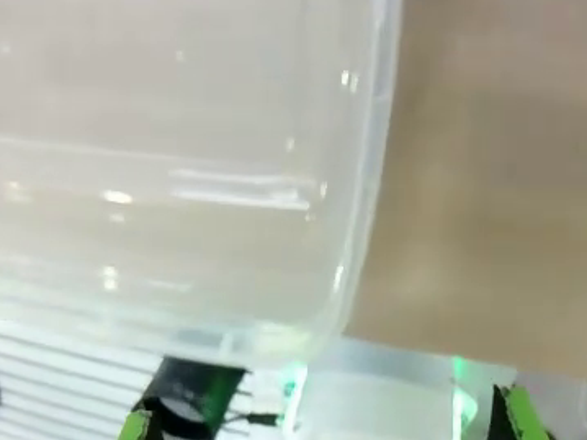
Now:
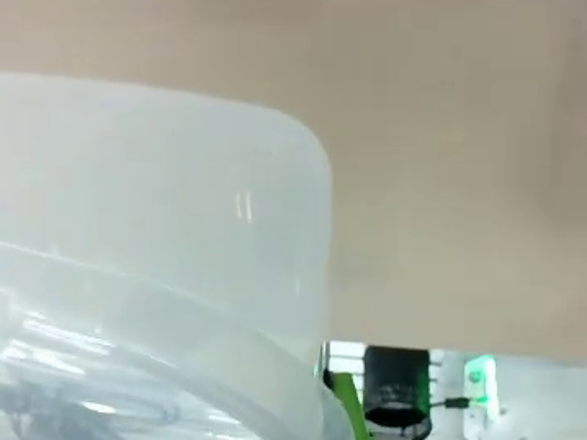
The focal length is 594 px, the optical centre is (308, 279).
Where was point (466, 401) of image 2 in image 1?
[273, 418]
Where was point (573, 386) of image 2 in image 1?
[395, 404]
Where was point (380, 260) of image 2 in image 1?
[63, 158]
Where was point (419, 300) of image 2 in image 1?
[116, 218]
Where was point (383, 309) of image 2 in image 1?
[81, 231]
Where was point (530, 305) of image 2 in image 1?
[256, 235]
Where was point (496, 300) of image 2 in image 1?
[208, 224]
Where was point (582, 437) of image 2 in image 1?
out of view
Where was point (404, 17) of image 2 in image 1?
out of view
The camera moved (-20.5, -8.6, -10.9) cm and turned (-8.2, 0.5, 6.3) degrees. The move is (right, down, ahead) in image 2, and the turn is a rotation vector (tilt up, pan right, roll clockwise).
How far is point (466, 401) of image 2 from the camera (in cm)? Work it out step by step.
Same point in image 1: (273, 418)
Lens distortion: too large to triangulate
Depth by eye: about 65.0 cm
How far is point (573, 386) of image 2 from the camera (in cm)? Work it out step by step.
Same point in image 1: (395, 404)
Lens distortion: too large to triangulate
Depth by eye: about 56.2 cm
